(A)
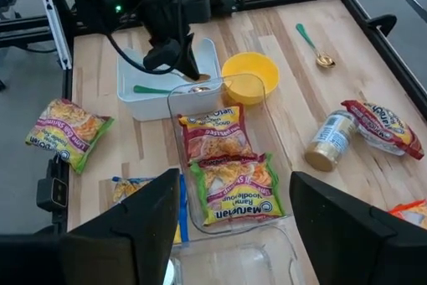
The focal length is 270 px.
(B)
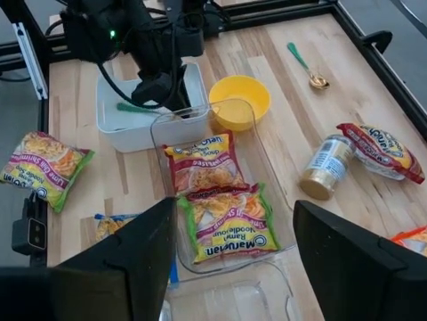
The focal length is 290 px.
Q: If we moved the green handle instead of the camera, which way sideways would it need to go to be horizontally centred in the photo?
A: Left
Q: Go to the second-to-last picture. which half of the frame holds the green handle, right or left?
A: Right
